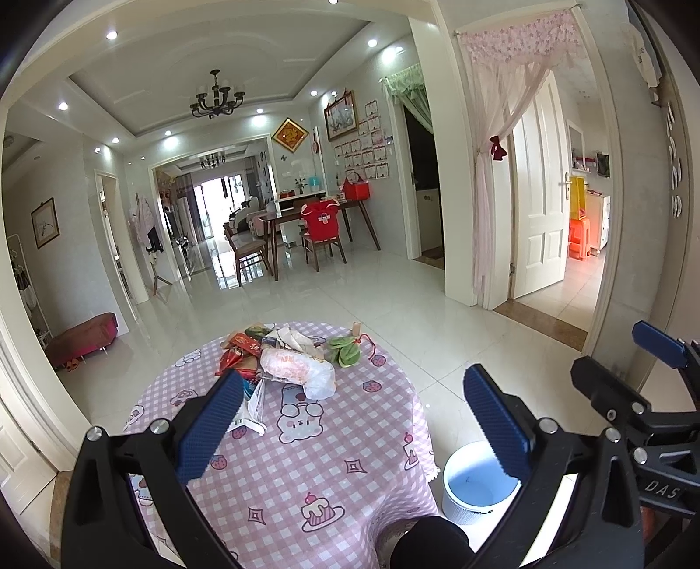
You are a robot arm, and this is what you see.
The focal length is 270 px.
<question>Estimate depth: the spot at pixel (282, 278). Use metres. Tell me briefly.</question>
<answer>Approximately 3.06 m.</answer>
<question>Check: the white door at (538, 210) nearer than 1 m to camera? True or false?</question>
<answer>false</answer>
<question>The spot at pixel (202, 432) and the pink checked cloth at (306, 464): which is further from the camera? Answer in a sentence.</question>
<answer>The farther one is the pink checked cloth at (306, 464).</answer>
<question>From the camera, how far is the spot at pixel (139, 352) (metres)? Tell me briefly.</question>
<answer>About 1.87 m.</answer>
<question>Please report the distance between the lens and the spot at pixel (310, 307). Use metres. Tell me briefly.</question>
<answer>Maybe 2.25 m.</answer>
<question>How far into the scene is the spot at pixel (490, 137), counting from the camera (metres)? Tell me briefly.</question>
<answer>Approximately 1.25 m.</answer>
